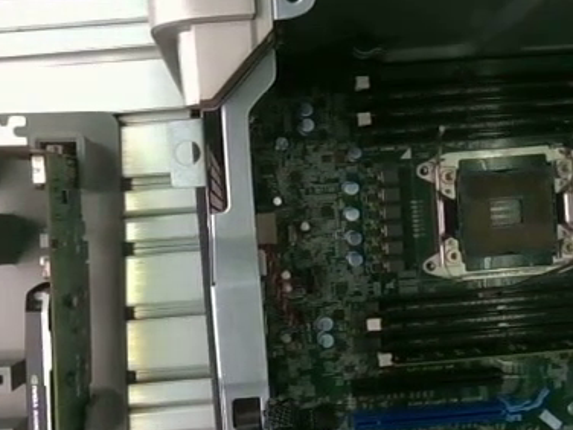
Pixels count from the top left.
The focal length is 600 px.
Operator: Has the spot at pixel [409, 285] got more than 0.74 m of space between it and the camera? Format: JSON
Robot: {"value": false}
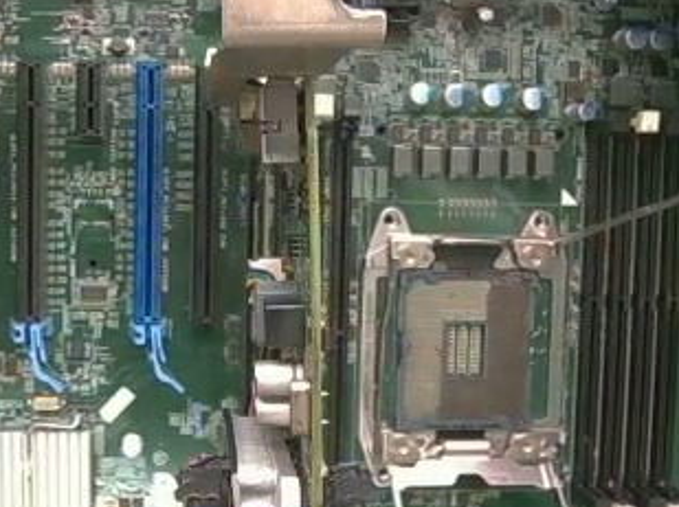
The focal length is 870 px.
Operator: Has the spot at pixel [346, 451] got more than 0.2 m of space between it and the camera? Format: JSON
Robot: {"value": true}
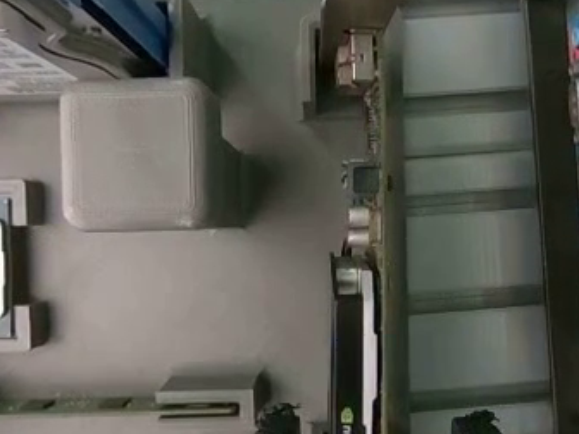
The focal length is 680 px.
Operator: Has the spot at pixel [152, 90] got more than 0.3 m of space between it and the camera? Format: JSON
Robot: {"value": false}
